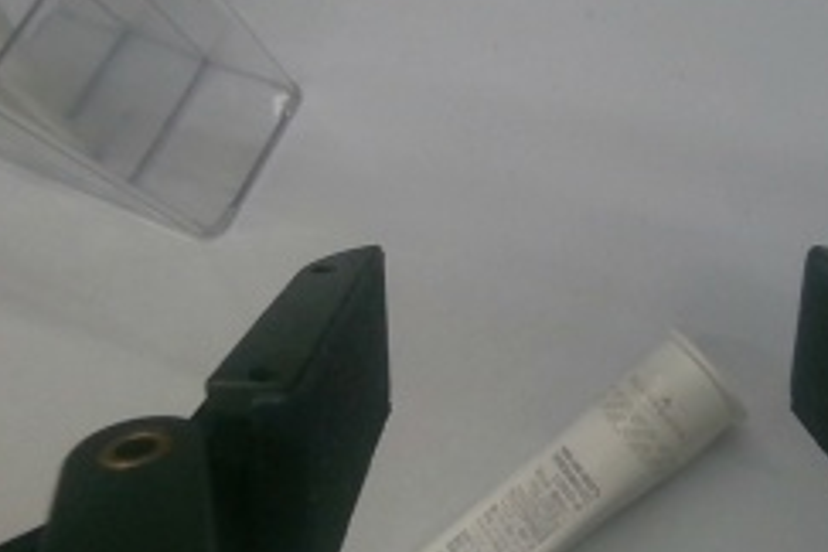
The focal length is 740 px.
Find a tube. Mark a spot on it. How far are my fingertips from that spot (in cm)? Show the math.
Where the fingertips would meet: at (569, 308), depth ≈ 11.2 cm
Tube: at (574, 506), depth ≈ 16.1 cm
Forward = object depth - fingertip depth = 16.1 - 11.2 = 4.9 cm
Right of the fingertips ≈ 0.5 cm
Down from the fingertips ≈ 4.7 cm
Total distance = sqrt(forward^2 + right^2 + down^2) = sqrt(4.9^2 + 0.5^2 + 4.7^2) = 6.8 cm
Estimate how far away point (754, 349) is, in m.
0.185
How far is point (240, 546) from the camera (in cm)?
6.8
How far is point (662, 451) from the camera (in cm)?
16.1
